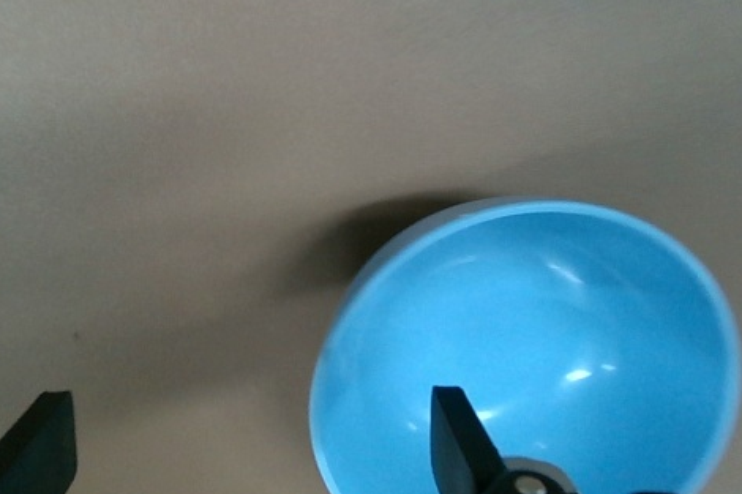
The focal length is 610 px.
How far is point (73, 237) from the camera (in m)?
0.230
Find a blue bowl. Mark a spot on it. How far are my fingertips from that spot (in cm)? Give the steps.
Where the fingertips would meet: at (255, 402), depth: about 16.4 cm
Blue bowl: at (584, 333), depth: about 22.8 cm
Ahead = object depth - fingertip depth = 22.8 - 16.4 = 6.4 cm
Right of the fingertips: about 11.9 cm
Down from the fingertips: about -0.1 cm
Total distance = sqrt(ahead^2 + right^2 + down^2) = sqrt(6.4^2 + 11.9^2 + (-0.1)^2) = 13.5 cm
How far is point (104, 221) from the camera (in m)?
0.229
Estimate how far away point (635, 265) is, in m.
0.200
